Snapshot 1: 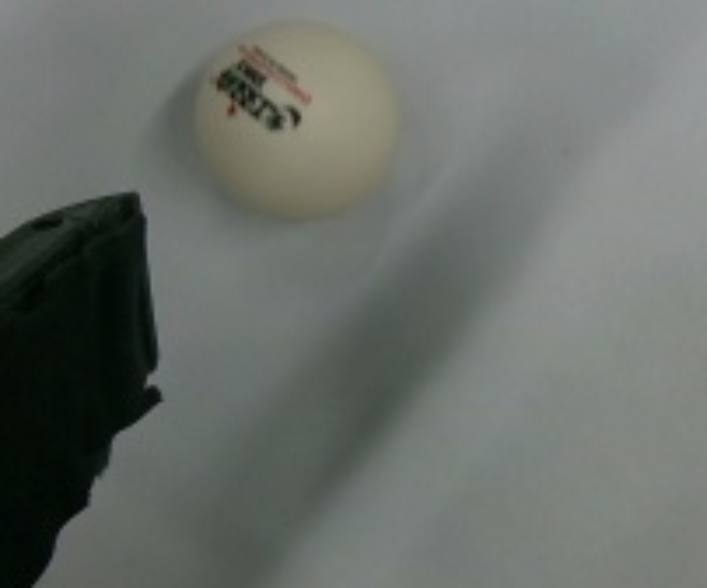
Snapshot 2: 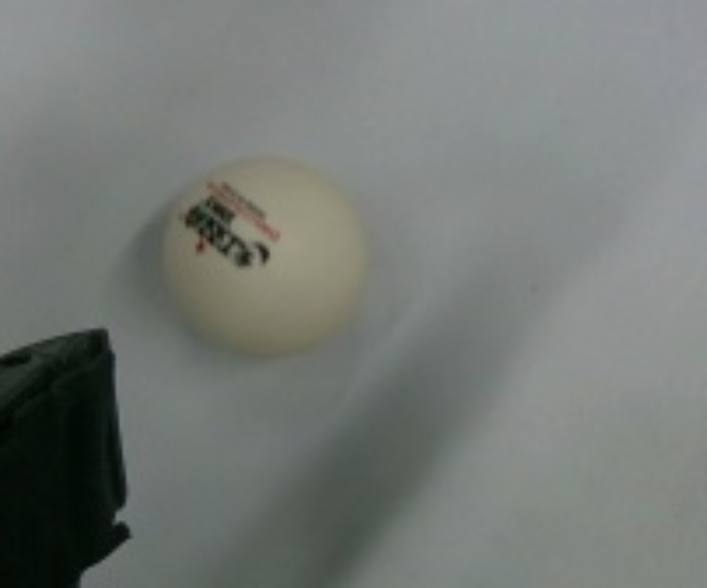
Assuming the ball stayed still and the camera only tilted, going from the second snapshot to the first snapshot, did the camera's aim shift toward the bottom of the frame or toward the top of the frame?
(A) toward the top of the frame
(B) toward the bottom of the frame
B

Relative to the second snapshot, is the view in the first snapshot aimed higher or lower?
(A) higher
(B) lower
B

